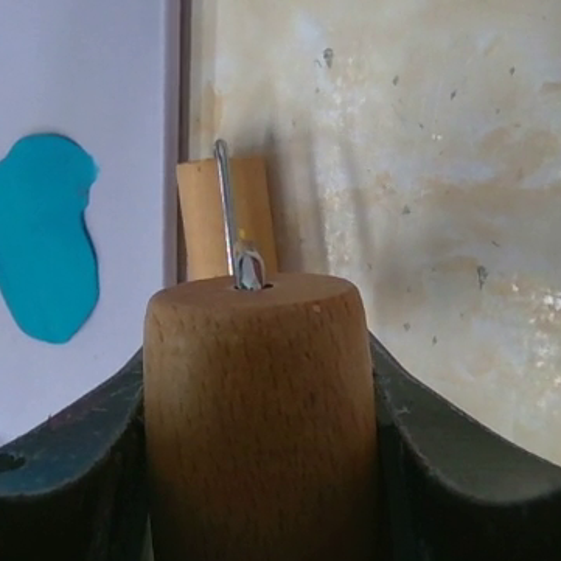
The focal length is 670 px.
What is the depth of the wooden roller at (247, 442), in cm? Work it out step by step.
Real size ≈ 2.8 cm
Endpoints: (147, 446), (377, 437)
Size in the image = √((377 − 147)² + (446 − 437)²) = 230 px
Depth = focal length × real size / size in the image = 670 × 2.8 / 230 = 8.2 cm
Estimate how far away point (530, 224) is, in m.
0.19
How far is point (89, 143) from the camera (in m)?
0.30
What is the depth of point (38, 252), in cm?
33.4
